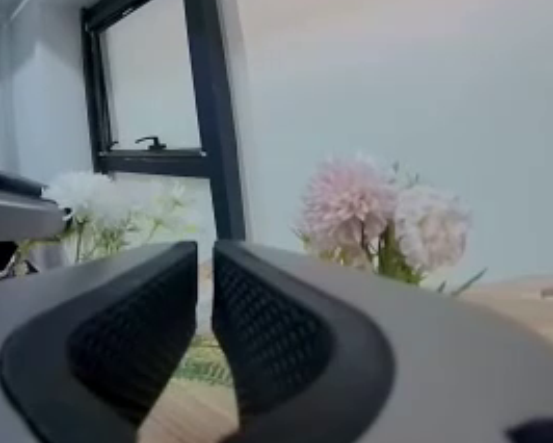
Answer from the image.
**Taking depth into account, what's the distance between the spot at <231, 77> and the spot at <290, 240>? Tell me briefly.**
approx 618 millimeters

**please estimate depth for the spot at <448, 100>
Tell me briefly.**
Somewhere near 760 millimeters.

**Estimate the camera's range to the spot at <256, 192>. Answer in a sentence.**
The depth is 1180 millimeters.

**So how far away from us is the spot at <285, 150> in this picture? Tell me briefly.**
Somewhere near 1056 millimeters.

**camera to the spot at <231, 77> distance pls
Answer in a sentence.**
The camera is 1035 millimeters from the spot at <231, 77>.

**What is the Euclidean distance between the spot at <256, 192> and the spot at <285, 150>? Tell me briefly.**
Around 207 millimeters.

